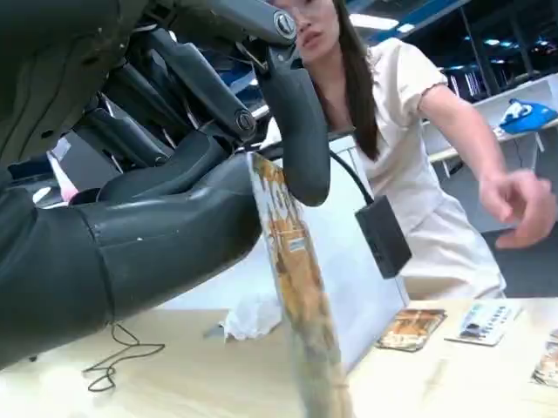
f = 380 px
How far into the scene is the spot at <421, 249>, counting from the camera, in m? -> 0.742 m
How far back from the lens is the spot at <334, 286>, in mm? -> 433 mm
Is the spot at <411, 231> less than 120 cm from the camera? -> yes
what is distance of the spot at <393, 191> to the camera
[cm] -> 77.0 cm
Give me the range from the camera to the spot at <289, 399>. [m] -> 0.412 m
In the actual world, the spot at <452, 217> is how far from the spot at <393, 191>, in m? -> 0.137 m
